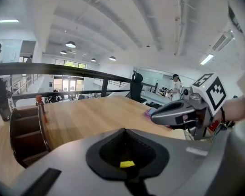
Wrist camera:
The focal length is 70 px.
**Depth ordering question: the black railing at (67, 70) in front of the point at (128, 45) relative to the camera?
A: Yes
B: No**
A

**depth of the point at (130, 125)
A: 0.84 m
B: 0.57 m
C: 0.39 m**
C

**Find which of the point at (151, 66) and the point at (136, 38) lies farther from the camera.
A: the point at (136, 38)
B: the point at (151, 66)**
B

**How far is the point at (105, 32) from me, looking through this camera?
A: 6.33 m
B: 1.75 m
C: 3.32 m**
C

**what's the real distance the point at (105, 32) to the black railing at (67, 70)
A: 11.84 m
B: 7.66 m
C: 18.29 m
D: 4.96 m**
D

